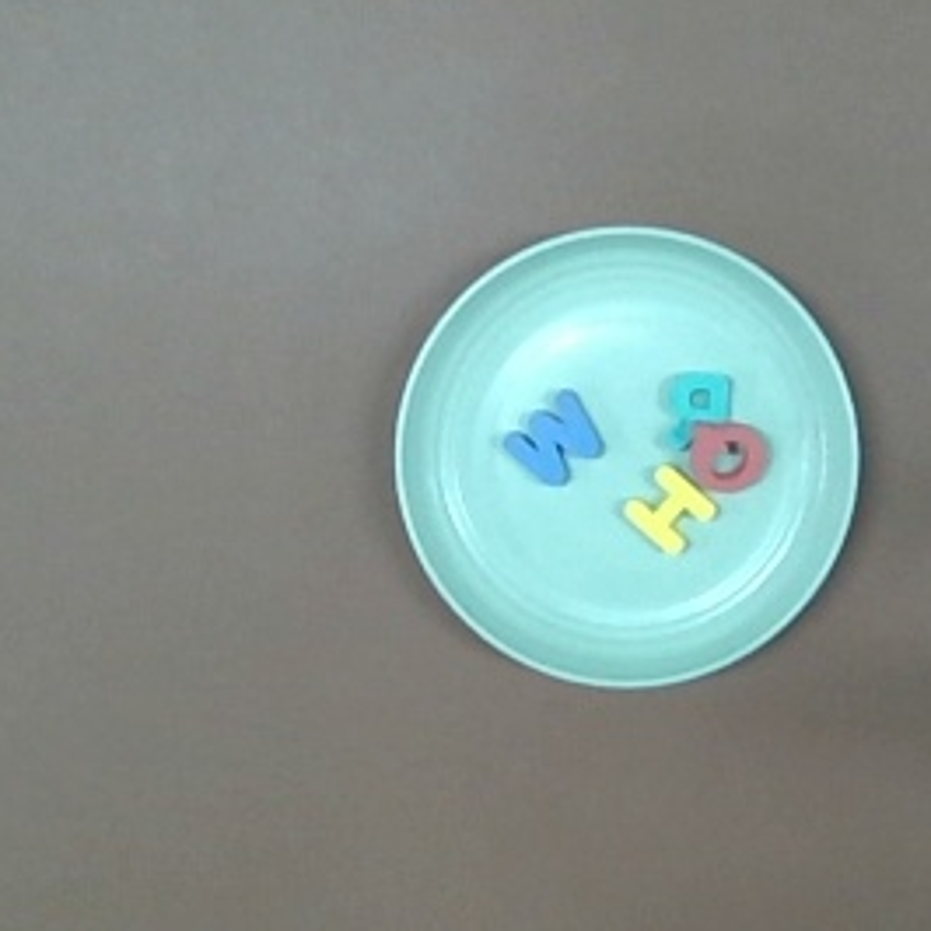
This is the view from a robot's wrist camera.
- What's the minimum gripper opening that fits around the pale mint green plate (centimeters)?
- 19.8 centimetres
